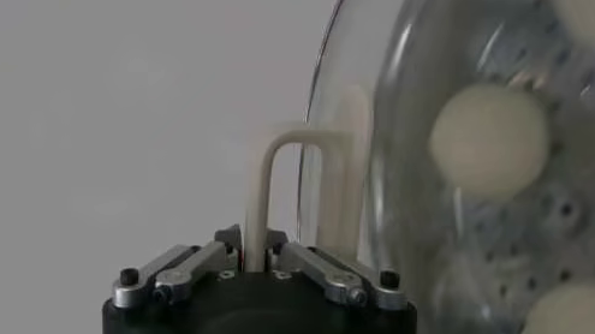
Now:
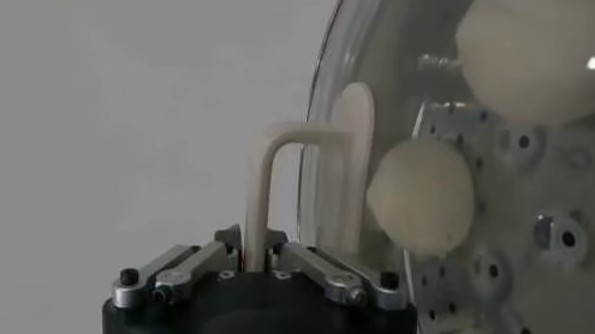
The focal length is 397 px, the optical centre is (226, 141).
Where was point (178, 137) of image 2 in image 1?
[215, 99]
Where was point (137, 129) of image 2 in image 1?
[174, 90]
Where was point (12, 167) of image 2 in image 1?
[47, 127]
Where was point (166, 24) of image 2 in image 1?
out of view
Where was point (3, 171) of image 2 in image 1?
[38, 130]
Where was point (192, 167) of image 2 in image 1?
[228, 129]
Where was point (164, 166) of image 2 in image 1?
[199, 128]
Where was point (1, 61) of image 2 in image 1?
[38, 18]
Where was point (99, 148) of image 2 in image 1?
[135, 108]
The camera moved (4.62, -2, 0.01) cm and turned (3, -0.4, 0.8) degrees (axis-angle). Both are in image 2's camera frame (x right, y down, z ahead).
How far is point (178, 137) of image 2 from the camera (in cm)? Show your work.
In image 1: (215, 99)
Lens distortion: small
Without the rotation = (215, 99) rotated by (-3, 0.4, -0.8) degrees = (217, 120)
Parallax in x = 217 - 178 = 39 px
Pixels from centre = 217 - 226 = -9 px
Depth = (focal length × move right - pixels from centre × move ahead) / parallax = (397 × 4.62 - (-9) × 0.01) / 39 = (1834.14 - (-0.09)) / 39 = 1834.23 / 39 = 47.0 cm
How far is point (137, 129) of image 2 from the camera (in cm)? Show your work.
In image 1: (174, 90)
Lens distortion: small
Without the rotation = (174, 90) rotated by (-3, 0.4, -0.8) degrees = (177, 112)
Parallax in x = 177 - 137 = 40 px
Pixels from centre = 177 - 226 = -49 px
Depth = (focal length × move right - pixels from centre × move ahead) / parallax = (397 × 4.62 - (-49) × 0.01) / 40 = (1834.14 - (-0.49)) / 40 = 1834.63 / 40 = 45.9 cm
